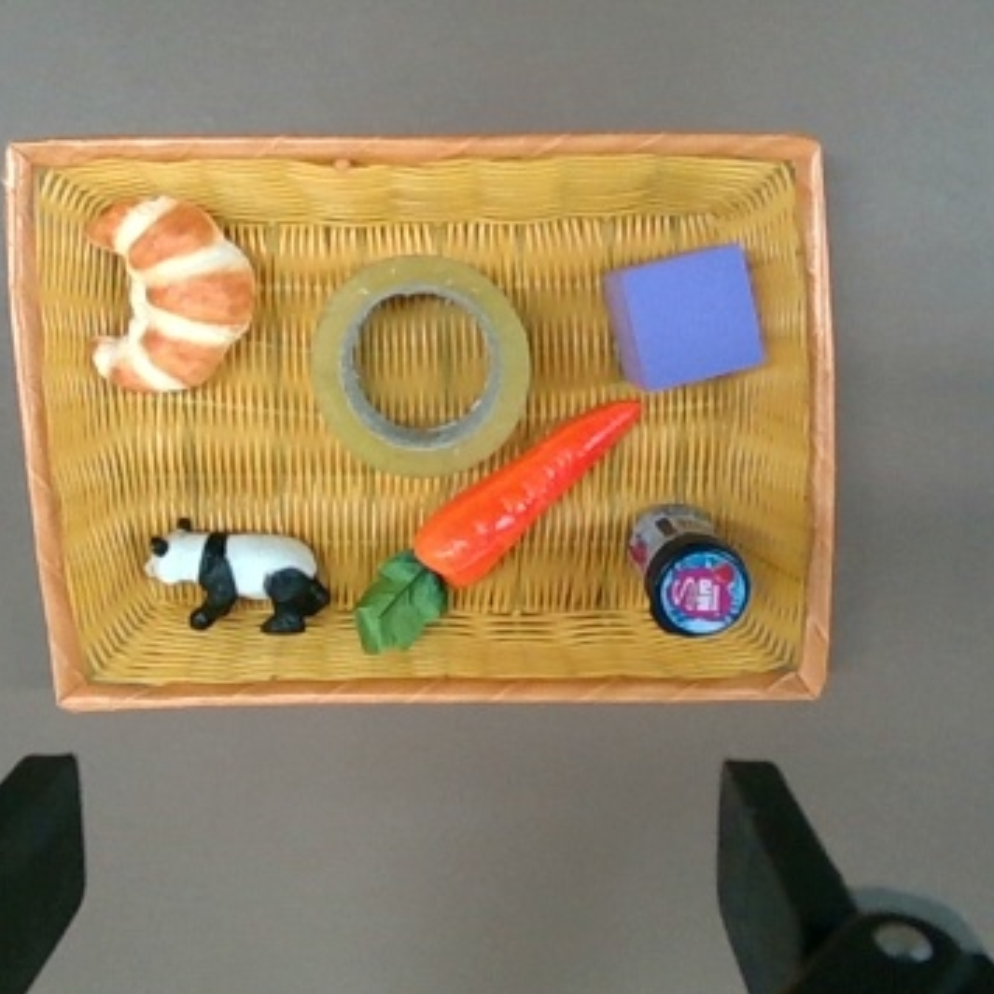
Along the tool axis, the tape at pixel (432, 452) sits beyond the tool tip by 39cm.
